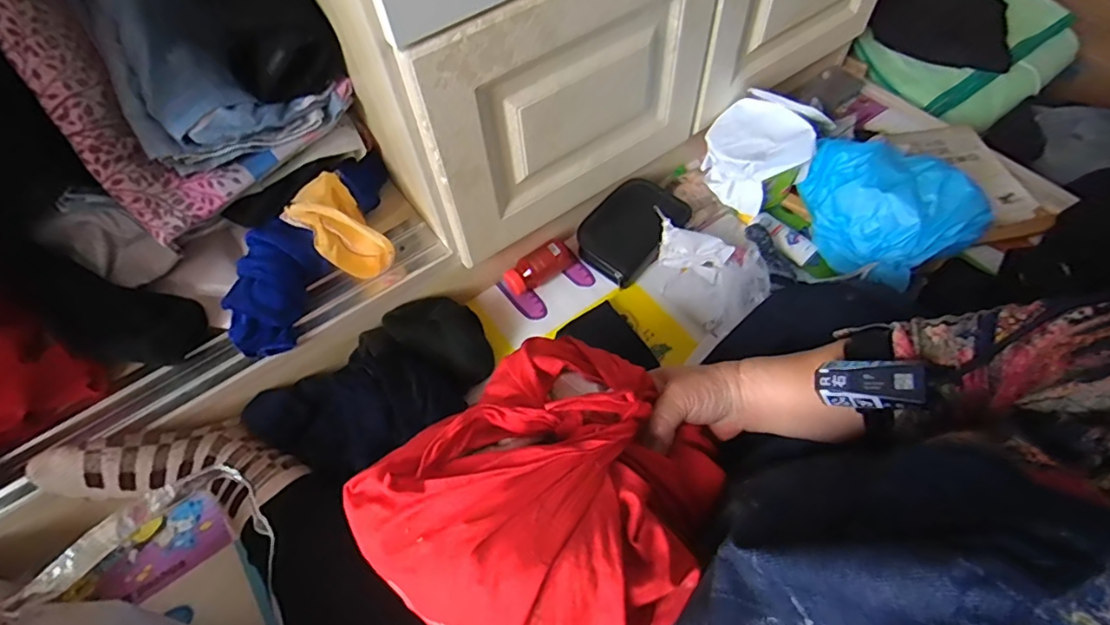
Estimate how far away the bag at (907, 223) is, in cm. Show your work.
Endpoints: (809, 213), (994, 214)
Actual span ≈ 25.2 cm
Apparent span = √((994 − 809)² + (214 − 213)²) = 185 px
Focal length ≈ 540 px
Depth = focal length × actual span ÷ apparent span = 540 × 25.2 ÷ 185 = 73.6 cm
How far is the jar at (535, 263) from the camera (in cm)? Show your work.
Endpoints: (506, 287), (569, 247)
Actual span ≈ 10.6 cm
Apparent span = √((569 − 506)² + (287 − 247)²) = 75 px
Depth = focal length × actual span ÷ apparent span = 540 × 10.6 ÷ 75 = 76.3 cm
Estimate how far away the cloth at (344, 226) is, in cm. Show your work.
Endpoints: (301, 189), (388, 269)
Actual span ≈ 14.6 cm
Apparent span = √((388 − 301)² + (269 − 189)²) = 118 px
Depth = focal length × actual span ÷ apparent span = 540 × 14.6 ÷ 118 = 66.8 cm
